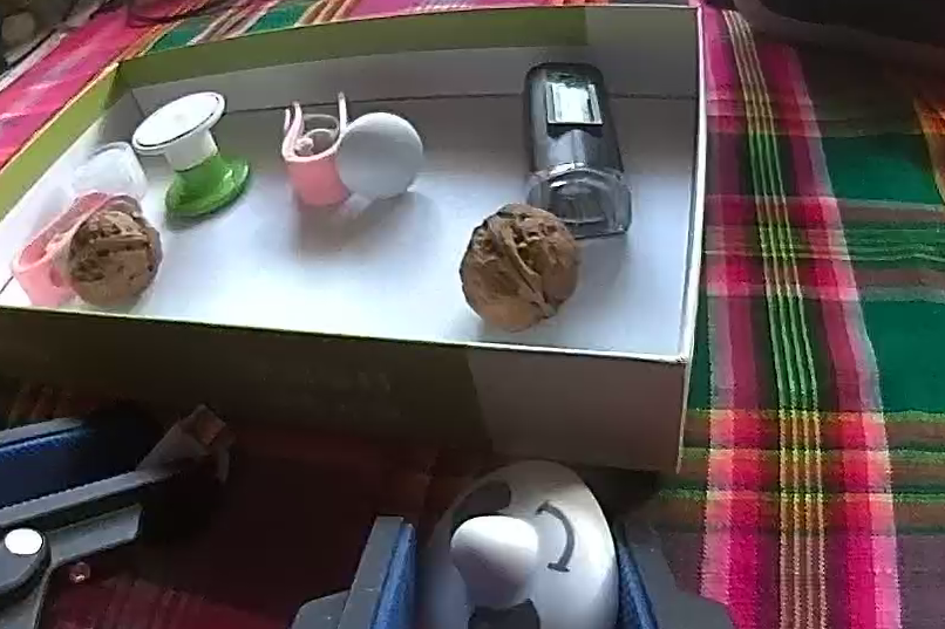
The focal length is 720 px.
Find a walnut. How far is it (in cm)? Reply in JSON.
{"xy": [518, 273], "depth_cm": 15.5}
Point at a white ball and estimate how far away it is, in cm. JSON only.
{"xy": [381, 151], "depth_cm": 20.0}
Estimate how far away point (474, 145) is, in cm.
22.4
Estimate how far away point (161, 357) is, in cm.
14.9
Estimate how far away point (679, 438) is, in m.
0.13
